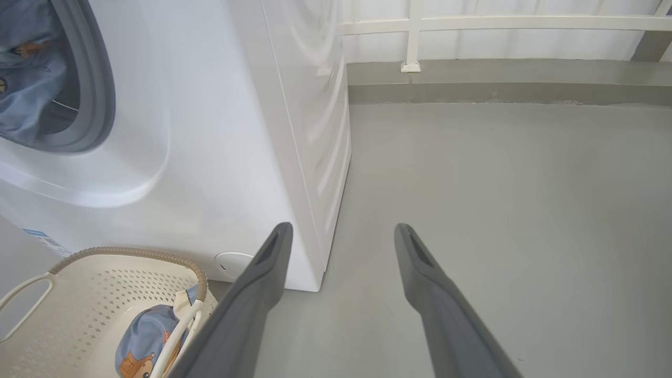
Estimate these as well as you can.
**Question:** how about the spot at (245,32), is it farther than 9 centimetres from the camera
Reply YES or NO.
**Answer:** YES.

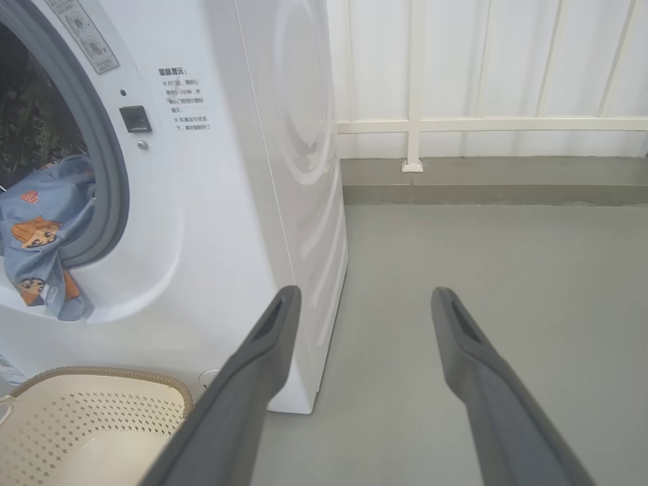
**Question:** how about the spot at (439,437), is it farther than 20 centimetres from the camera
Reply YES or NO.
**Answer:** YES.

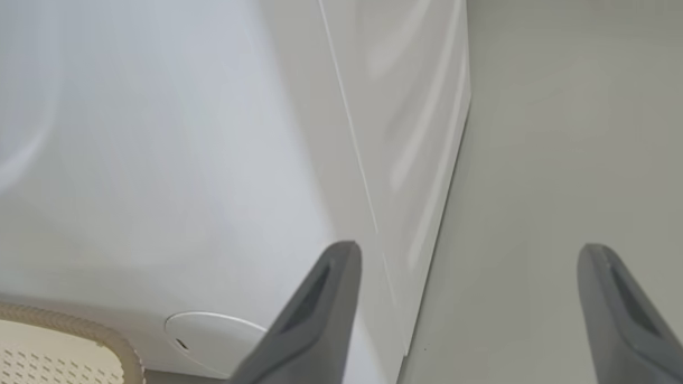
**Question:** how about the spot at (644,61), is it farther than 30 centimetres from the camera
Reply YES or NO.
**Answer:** YES.

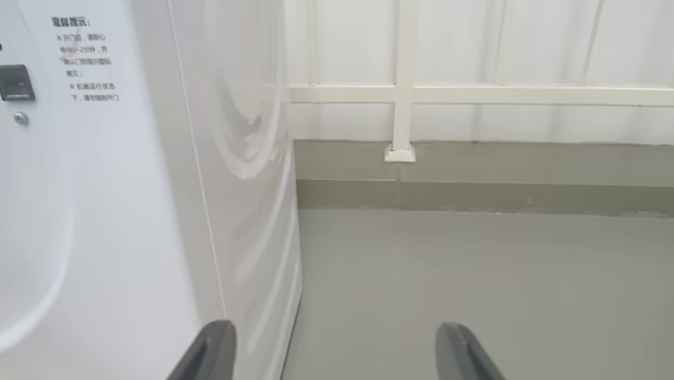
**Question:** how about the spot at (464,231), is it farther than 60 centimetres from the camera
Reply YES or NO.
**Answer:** YES.

